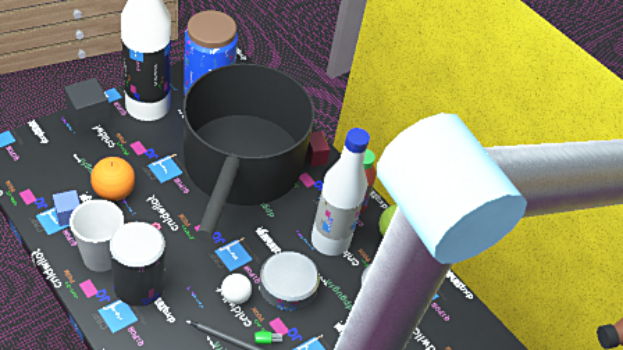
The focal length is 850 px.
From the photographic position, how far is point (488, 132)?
163.3 centimetres

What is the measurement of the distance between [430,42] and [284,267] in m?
0.65

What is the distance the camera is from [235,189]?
1285mm

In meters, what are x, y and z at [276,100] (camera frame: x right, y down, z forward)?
(-0.059, -0.121, 1.395)

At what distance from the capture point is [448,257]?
54.2 centimetres

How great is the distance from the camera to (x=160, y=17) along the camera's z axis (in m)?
1.26

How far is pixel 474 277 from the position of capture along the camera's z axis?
6.057 ft

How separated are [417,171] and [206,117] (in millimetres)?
906

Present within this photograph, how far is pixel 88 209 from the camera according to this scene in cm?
117.3

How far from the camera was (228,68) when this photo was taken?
1.35 m

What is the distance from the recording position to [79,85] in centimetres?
135.9

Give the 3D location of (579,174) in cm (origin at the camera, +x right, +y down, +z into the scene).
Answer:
(18.1, 0.0, 59.9)

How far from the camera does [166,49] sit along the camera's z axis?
1.31 m

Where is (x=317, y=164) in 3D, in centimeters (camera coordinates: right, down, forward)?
(0.9, -1.7, 138.6)
